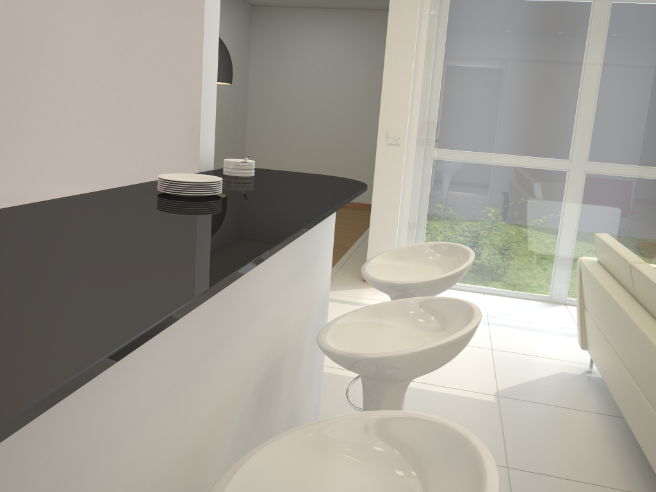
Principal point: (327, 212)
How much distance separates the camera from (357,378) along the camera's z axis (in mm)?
2461

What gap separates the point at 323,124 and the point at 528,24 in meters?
4.96

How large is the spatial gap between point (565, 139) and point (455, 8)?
4.85 feet

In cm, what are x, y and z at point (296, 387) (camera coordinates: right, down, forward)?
(-11, 63, 205)

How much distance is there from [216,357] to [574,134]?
14.4ft

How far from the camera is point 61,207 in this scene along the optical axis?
1.50 meters

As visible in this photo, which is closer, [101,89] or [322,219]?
[322,219]

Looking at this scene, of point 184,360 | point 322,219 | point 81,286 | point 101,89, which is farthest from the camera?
point 101,89

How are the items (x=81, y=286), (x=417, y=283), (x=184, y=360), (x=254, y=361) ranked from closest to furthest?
(x=81, y=286), (x=184, y=360), (x=254, y=361), (x=417, y=283)

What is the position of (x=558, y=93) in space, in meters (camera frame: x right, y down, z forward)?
(1.96, -1.01, 4.81)

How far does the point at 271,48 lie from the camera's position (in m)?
9.43

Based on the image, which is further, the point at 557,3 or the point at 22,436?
the point at 557,3

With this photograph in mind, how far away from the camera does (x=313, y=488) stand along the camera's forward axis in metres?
0.95

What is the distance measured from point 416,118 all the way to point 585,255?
190 centimetres

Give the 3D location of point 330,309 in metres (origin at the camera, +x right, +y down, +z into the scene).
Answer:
(0.02, 0.76, 4.47)

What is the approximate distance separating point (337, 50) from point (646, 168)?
5.58 meters

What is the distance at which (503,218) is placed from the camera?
16.6 ft

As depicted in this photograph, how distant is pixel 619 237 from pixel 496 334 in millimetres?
1590

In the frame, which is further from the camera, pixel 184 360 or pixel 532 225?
pixel 532 225

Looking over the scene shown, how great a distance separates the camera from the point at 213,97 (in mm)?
2567

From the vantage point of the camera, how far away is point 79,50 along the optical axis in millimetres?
2544

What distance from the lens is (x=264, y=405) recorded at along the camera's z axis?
1684 mm

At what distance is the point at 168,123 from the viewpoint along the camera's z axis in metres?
2.50
